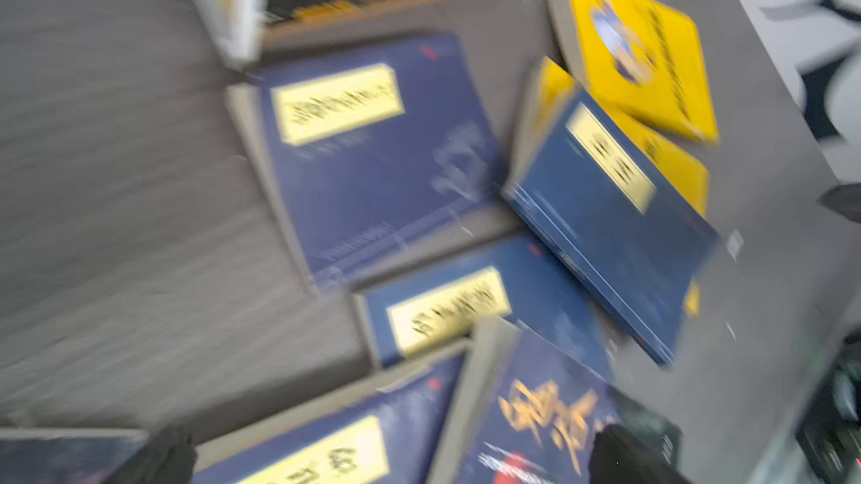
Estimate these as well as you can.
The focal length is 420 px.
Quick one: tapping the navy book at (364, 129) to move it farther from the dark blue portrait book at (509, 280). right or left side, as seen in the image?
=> Right.
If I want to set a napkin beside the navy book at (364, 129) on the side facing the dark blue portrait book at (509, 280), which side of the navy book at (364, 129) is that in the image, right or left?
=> Right.
